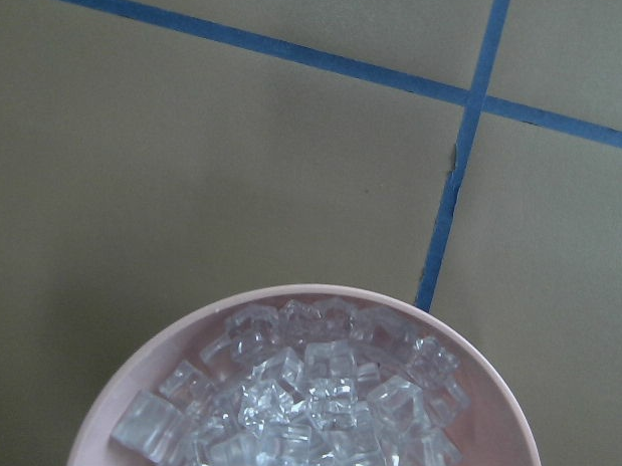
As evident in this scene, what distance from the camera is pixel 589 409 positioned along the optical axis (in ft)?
0.969

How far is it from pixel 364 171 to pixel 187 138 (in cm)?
10.8

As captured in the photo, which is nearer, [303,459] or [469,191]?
[303,459]

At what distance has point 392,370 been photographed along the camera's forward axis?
0.756 ft

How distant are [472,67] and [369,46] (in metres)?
0.064

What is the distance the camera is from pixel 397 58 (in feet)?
0.915

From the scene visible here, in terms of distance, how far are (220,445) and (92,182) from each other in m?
0.166

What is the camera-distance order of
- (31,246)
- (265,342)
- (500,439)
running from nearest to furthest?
(500,439)
(265,342)
(31,246)

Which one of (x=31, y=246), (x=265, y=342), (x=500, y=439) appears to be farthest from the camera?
(x=31, y=246)

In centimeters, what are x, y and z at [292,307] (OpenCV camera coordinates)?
(-0.9, 3.9, 24.0)

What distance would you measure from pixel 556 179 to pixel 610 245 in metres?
0.055

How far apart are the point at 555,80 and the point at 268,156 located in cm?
18.1

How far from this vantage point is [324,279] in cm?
28.5

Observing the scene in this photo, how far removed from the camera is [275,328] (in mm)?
242

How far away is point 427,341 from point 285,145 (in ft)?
0.457

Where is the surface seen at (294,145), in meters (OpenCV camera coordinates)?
(-0.010, -0.053, 0.279)

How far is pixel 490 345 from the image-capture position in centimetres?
29.0

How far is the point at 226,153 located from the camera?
27.8cm

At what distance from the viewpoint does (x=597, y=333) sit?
0.962 ft

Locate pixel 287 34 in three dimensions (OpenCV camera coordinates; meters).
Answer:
(-0.014, -0.118, 0.276)

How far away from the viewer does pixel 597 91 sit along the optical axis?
0.935 ft

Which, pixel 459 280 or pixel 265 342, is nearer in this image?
pixel 265 342
